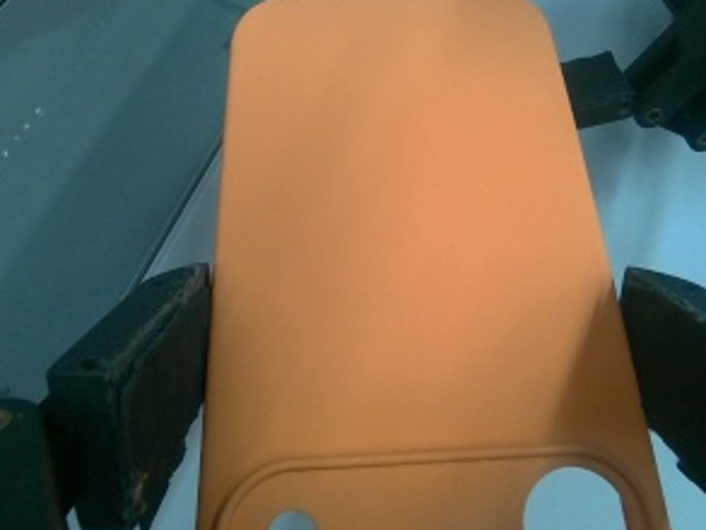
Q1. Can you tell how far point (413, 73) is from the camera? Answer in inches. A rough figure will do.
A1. Point (413, 73) sits about 4 in away.

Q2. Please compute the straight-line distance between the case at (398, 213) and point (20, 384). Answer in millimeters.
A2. Around 140 mm, point to point.

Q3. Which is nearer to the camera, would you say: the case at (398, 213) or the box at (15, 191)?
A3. The case, I think.

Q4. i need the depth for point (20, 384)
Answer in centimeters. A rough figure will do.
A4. Somewhere near 16 cm.

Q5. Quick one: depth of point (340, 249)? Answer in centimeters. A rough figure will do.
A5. The camera is 9 cm from point (340, 249).

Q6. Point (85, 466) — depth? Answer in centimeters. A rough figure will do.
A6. About 6 cm.

